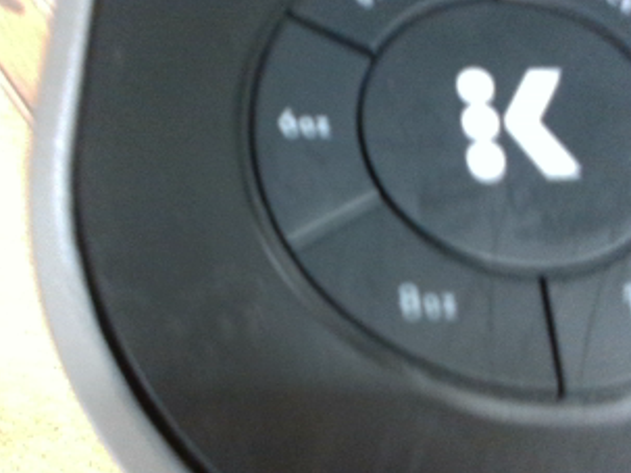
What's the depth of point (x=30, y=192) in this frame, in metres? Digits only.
0.078
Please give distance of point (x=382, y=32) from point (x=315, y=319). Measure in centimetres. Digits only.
4.0
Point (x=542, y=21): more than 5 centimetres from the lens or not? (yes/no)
Yes
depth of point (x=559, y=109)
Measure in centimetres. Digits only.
8.0
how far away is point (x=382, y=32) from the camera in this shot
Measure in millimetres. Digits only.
84
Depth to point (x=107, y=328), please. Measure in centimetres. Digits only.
7.0
